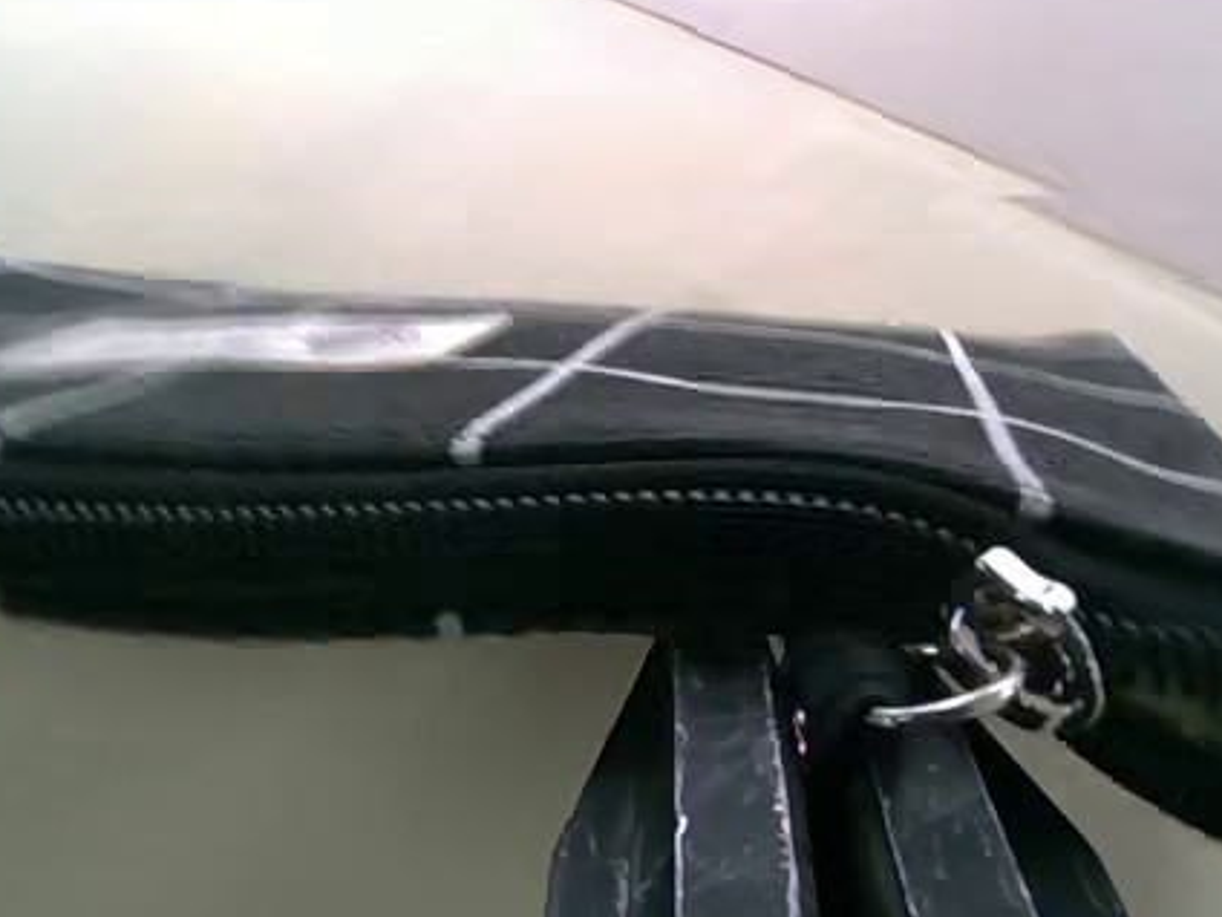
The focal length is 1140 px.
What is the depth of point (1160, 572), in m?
0.075
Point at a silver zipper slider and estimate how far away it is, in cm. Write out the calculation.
Position in the image: (1015, 635)
Edge pixels: (985, 717), (990, 550)
Size in the image = sqrt((990 - 985)^2 + (717 - 550)^2) = 167 px
True size ≈ 1.1 cm
Depth = focal length * true size / size in the image = 1140 * 1.1 / 167 = 7.5 cm
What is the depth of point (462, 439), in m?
0.081
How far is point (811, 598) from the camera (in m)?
0.076
